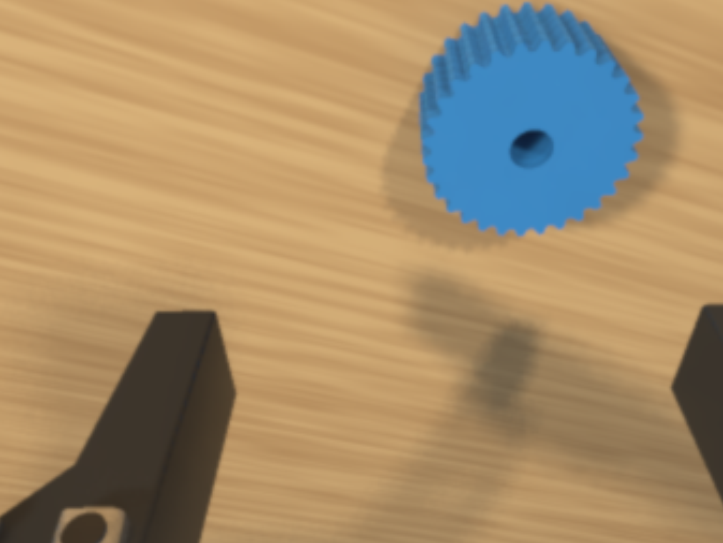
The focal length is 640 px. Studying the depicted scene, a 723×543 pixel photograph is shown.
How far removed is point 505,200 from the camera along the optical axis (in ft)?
0.40

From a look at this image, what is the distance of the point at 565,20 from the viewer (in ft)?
0.38

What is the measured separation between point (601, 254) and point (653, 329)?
1.33 inches

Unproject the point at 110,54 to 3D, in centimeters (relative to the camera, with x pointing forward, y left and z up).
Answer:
(12.8, 4.8, 4.2)

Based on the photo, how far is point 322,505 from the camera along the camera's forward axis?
237 mm

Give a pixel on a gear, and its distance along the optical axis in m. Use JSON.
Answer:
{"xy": [518, 101], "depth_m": 0.110}

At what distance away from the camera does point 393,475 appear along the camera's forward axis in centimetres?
22.3

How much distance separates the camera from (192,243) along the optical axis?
0.16m

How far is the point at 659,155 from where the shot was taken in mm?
136

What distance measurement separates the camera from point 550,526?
0.801 ft

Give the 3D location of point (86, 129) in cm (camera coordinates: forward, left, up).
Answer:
(13.9, 5.7, 3.0)

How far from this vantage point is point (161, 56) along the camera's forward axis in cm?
12.8
